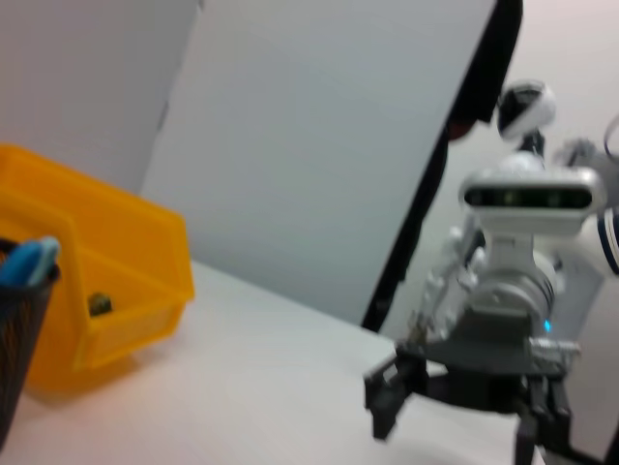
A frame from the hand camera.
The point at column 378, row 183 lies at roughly 87.2 cm from the camera.
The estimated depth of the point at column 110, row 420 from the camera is 38.5 cm.
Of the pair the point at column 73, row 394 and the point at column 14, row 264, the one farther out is the point at column 73, row 394.
